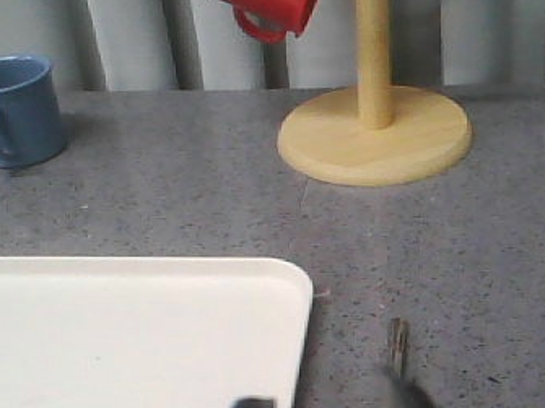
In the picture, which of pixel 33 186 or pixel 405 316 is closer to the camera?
pixel 405 316

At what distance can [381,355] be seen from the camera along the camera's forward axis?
414 millimetres

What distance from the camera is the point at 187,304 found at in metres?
0.462

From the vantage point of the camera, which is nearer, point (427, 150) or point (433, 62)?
point (427, 150)

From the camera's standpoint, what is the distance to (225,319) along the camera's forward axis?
44.7cm

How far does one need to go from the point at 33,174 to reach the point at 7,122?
42mm

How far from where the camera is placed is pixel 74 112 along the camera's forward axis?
70.6 centimetres

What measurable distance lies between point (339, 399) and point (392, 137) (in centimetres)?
25.1

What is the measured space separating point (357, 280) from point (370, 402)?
0.097m

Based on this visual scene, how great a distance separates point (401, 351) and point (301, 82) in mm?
363

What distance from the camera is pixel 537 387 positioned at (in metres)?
0.383

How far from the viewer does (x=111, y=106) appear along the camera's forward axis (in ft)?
2.335

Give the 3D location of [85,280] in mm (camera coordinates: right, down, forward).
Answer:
(-113, 46, 490)

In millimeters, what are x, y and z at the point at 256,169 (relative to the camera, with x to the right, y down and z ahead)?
(-12, -25, 593)

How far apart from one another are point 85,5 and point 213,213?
298mm

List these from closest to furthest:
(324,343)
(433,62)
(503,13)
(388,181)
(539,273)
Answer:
(324,343)
(539,273)
(388,181)
(503,13)
(433,62)

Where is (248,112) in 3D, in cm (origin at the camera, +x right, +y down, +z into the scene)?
(-2.0, -7.6, 67.3)

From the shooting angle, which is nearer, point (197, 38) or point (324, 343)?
point (324, 343)

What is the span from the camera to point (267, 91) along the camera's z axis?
2.316 ft

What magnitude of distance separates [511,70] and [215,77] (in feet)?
0.853

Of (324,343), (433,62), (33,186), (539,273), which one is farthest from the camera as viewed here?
(433,62)

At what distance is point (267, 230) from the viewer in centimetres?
52.2

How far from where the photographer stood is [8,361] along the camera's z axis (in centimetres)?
43.4
